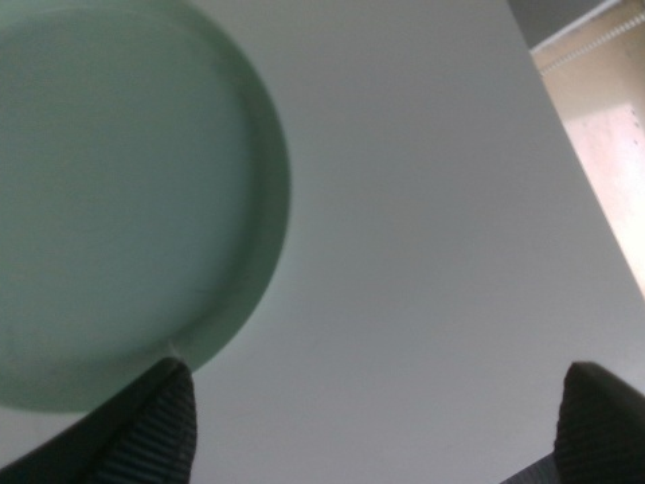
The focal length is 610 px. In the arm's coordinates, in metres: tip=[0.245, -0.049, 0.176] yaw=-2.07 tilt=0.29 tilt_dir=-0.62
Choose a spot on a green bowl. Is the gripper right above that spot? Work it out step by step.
Green bowl: pixel (78, 202)
Where the gripper would land: (346, 280)
Error right in the picture ≈ -0.127 m
Error up in the picture ≈ 0.038 m
Picture right, in the arm's axes = (cos(yaw), sin(yaw)) = (cos(-2.07), sin(-2.07)) = (-0.479, -0.878)
Picture up, in the arm's axes = (-sin(yaw), cos(yaw)) = (0.878, -0.479)
Move = error right × picture right + error up × picture up = -0.127 × (-0.479, -0.878) + 0.038 × (0.878, -0.479) = (0.094, 0.093) m
New position = tip + move = (0.245, -0.049) + (0.094, 0.093) = (0.339, 0.044) m
Length of the move = √(0.094² + 0.093²) = 0.132 m
Lined up (within 0.02 m)? 0.132 ≥ 0.02, so no
